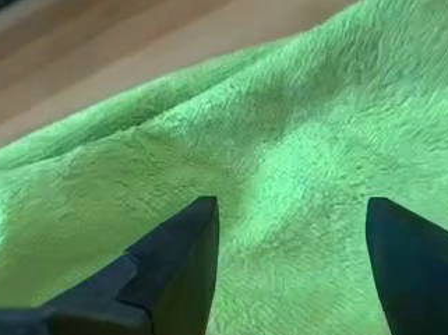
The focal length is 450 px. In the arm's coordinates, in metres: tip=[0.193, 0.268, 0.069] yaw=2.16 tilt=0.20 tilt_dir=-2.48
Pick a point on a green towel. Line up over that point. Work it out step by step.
Green towel: pixel (404, 105)
Going straight down, the gripper lands at: (288, 176)
Offset right in the picture ≈ 0.039 m
Offset up in the picture ≈ 0.026 m
Picture right, in the arm's axes = (cos(yaw), sin(yaw)) = (cos(2.16), sin(2.16)) = (-0.556, 0.831)
Picture up, in the arm's axes = (-sin(yaw), cos(yaw)) = (-0.831, -0.556)
Move = offset right × picture right + offset up × picture up = 0.039 × (-0.556, 0.831) + 0.026 × (-0.831, -0.556) = (-0.043, 0.018) m
Goal = tip + move = (0.193, 0.268) + (-0.043, 0.018) = (0.150, 0.286) m
Distance to move = √((-0.043)² + 0.018²) = 0.047 m
Already lined up (within 0.02 m)? 0.047 ≥ 0.02, so no
